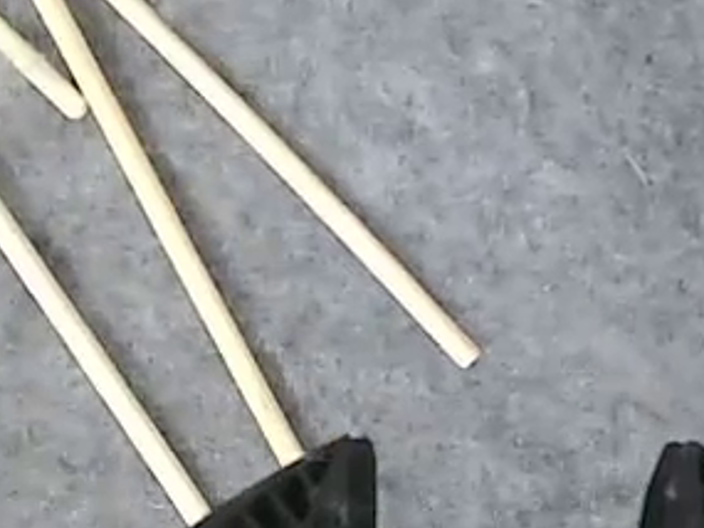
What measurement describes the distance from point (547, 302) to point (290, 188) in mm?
60

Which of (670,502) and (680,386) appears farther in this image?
(680,386)

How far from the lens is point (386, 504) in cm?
23.8

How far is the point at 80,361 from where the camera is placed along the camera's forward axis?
9.61 inches

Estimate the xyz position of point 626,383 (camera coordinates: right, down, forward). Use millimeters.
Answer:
(58, 26, 232)

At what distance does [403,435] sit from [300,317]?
0.111 feet

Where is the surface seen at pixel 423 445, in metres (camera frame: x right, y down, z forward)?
(0.015, 0.039, 0.237)

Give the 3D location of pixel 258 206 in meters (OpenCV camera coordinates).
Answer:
(-0.020, -0.012, 0.243)

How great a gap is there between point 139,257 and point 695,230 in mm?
119

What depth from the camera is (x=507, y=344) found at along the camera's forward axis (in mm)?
236

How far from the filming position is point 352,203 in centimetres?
24.0

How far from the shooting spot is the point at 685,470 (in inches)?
4.66

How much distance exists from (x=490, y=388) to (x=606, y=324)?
0.093 feet

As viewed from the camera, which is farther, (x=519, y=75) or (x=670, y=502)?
(x=519, y=75)

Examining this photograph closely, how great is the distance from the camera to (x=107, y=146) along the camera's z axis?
247mm

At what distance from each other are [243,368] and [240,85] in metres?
0.061

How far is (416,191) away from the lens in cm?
23.9

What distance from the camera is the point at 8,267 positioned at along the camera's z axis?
24.9cm

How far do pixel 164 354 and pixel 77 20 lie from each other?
0.074 metres

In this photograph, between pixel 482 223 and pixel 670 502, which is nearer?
pixel 670 502

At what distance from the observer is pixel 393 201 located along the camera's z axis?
23.9 centimetres
